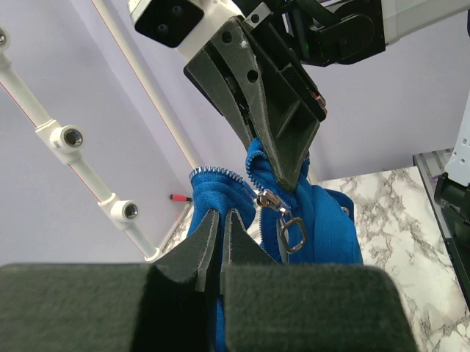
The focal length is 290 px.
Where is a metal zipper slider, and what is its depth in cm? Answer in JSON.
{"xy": [266, 199], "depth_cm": 17.1}
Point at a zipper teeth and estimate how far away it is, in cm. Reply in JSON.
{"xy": [232, 176], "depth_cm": 15.6}
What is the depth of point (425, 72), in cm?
64.5
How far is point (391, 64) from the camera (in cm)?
65.3
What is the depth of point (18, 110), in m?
0.61
